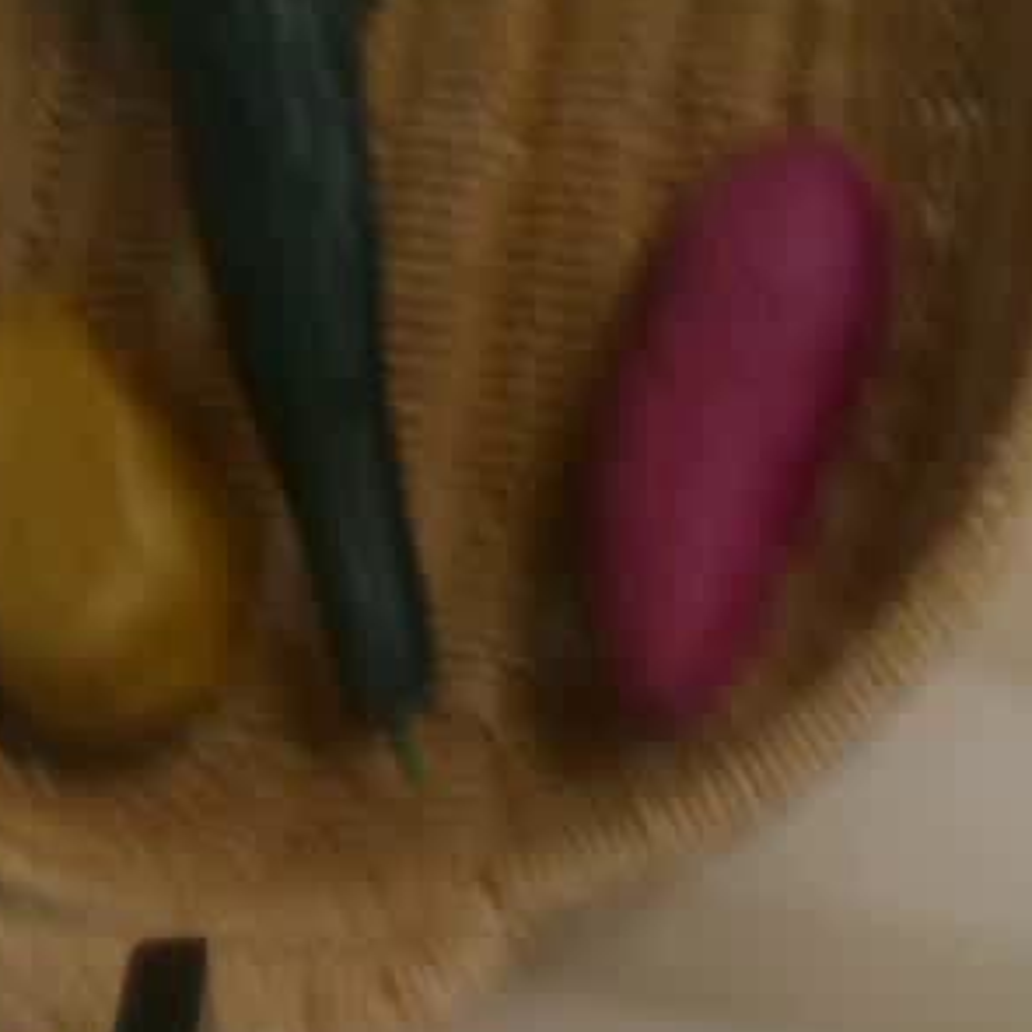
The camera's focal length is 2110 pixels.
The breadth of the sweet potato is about 1.6 inches.
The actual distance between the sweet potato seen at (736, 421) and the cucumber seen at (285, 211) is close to 3.3 inches.
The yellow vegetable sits 14.8 inches from the camera.
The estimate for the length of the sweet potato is 4.1 inches.
